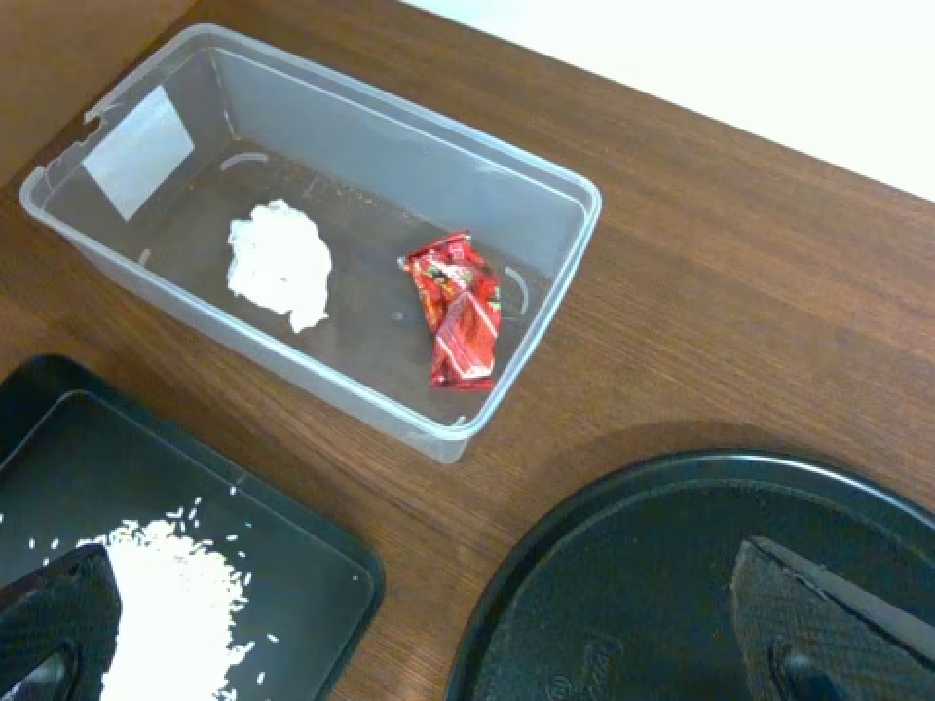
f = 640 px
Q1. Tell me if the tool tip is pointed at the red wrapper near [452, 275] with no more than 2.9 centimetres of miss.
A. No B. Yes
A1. A.

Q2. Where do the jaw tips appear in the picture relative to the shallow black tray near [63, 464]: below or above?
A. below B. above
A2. A.

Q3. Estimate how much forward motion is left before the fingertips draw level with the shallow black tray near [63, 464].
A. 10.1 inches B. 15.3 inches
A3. A.

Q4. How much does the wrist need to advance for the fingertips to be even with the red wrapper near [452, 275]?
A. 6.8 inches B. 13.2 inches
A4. B.

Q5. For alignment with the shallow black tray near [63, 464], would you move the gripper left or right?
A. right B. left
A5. B.

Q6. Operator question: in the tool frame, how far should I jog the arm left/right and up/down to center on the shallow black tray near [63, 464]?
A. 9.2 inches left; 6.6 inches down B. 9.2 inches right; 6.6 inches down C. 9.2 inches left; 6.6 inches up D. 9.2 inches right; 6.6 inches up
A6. A.

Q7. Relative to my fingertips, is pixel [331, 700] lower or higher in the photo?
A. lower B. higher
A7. A.

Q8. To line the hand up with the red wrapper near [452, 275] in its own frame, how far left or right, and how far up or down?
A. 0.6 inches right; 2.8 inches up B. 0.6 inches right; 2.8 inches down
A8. B.

